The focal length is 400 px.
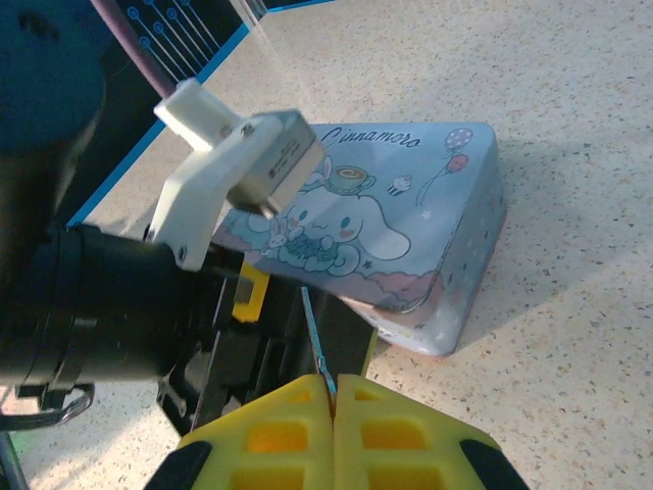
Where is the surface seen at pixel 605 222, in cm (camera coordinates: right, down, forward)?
(17.2, -1.7, 24.5)

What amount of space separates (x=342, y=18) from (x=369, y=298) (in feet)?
1.704

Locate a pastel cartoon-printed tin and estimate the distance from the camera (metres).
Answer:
(408, 218), 0.211 metres

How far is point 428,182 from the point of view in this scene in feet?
0.710

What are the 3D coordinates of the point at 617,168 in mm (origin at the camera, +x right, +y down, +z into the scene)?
(191, -53, 260)

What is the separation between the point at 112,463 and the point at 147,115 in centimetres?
58.7

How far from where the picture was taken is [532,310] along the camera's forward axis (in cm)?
23.7

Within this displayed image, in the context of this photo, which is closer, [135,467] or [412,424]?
[412,424]

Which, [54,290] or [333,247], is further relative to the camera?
[333,247]

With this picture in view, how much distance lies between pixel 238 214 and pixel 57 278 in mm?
167

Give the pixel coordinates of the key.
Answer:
[315, 332]

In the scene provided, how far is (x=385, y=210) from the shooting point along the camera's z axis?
0.724 ft

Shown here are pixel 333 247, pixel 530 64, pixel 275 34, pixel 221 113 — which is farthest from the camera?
pixel 275 34

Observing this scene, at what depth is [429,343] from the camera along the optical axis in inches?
8.71

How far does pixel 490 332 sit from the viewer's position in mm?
241

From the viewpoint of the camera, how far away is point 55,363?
0.409 feet

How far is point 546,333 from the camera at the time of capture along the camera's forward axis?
226mm

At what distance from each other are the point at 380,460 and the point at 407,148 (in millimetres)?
204

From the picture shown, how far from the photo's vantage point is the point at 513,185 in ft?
0.951

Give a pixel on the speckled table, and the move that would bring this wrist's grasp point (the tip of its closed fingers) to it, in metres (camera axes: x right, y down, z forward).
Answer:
(571,337), offset (0.134, 0.014, 0.126)
